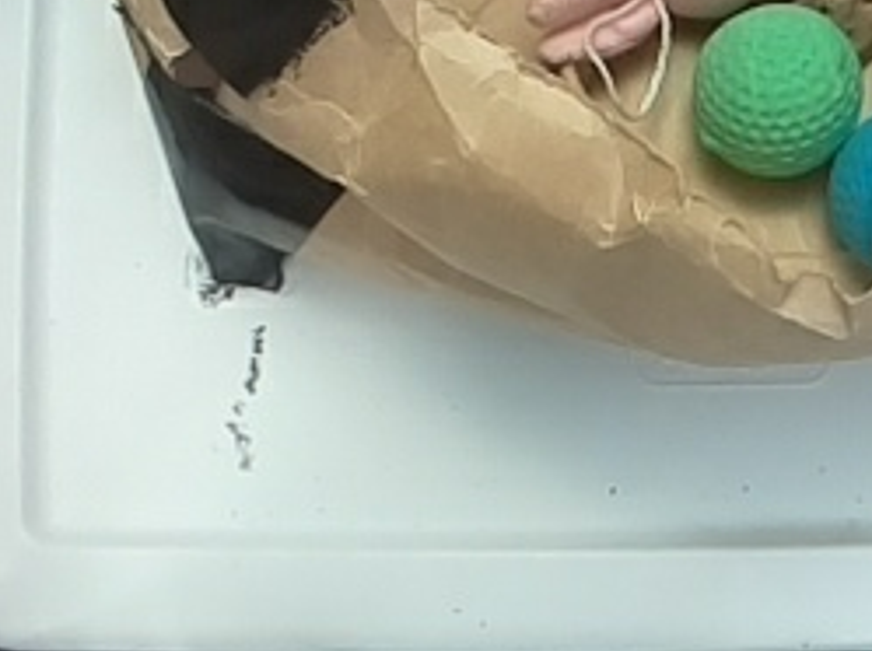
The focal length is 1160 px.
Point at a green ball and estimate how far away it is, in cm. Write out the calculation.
Position in the image: (782, 71)
Edges: (779, 5), (779, 176)
Apparent size = 176 - 5 = 171 px
Real size ≈ 3.9 cm
Distance = focal length * real size / apparent size = 1160 * 3.9 / 171 = 26.5 cm
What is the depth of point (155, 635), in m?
0.28
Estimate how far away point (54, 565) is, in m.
0.28
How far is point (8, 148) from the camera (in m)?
0.29
